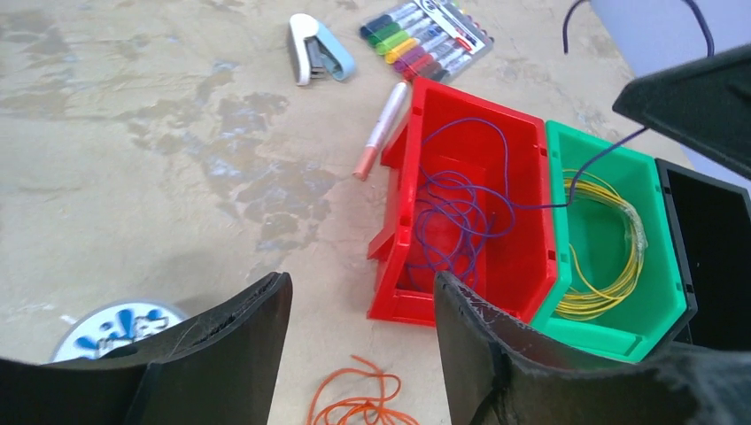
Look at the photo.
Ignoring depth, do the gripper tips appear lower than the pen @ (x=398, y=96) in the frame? Yes.
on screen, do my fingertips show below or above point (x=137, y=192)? Below.
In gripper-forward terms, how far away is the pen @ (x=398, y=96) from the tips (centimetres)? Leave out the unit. 25
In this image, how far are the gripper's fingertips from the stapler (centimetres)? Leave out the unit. 27
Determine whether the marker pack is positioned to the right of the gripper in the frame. Yes.
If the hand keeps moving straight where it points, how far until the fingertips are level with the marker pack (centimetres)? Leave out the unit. 34
